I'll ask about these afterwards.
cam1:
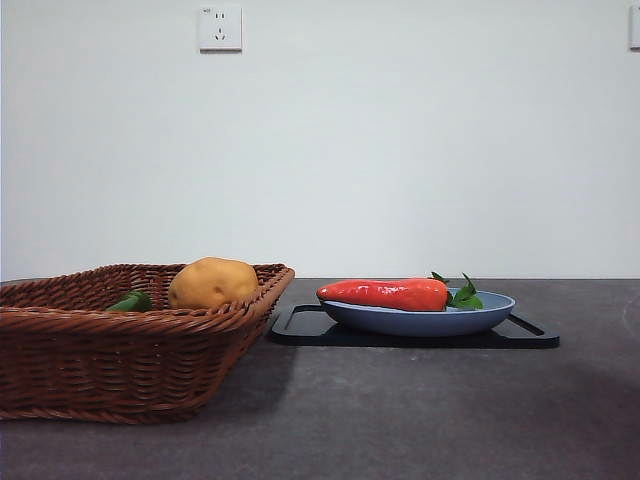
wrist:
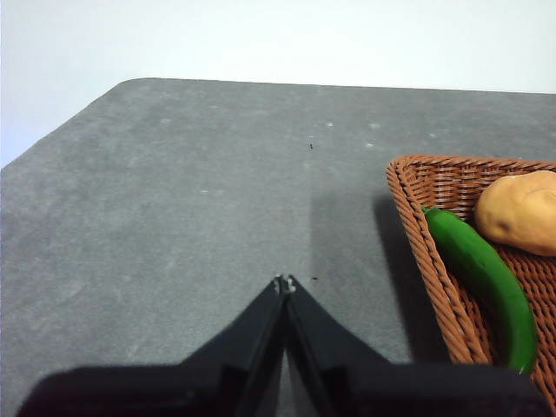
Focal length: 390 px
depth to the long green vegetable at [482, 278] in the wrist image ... 26.1 centimetres
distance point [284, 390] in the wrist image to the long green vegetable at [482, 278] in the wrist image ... 14.7 centimetres
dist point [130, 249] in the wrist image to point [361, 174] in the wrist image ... 26.2 centimetres
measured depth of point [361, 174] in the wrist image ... 45.5 centimetres
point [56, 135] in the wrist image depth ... 51.4 centimetres
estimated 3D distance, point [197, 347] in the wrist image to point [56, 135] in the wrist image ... 40.1 centimetres
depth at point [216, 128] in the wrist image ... 55.4 centimetres
